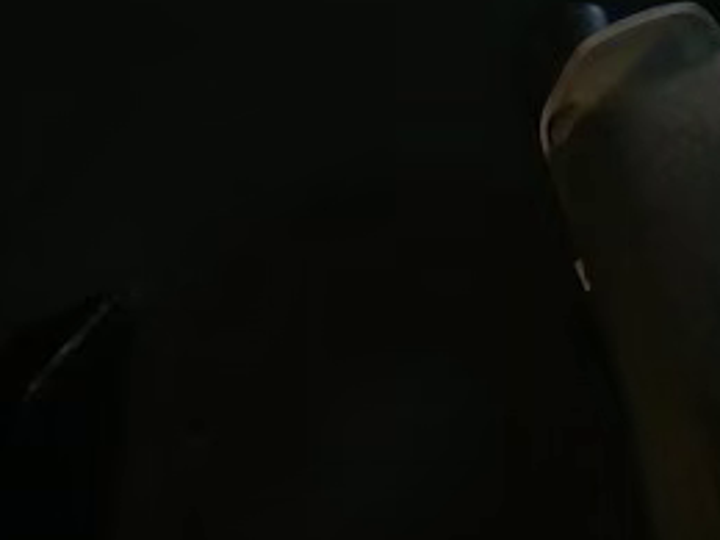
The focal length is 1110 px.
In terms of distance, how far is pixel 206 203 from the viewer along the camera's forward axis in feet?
1.901

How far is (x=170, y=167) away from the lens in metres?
0.576

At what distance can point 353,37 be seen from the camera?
0.554 meters

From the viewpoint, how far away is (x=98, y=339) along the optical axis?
0.104 meters

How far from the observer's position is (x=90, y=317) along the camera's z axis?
105 mm

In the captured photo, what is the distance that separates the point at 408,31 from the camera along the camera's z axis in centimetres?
55.2

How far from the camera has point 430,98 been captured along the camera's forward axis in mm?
559

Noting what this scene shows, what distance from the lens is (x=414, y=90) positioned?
0.559m

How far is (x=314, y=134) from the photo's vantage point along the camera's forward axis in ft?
1.864
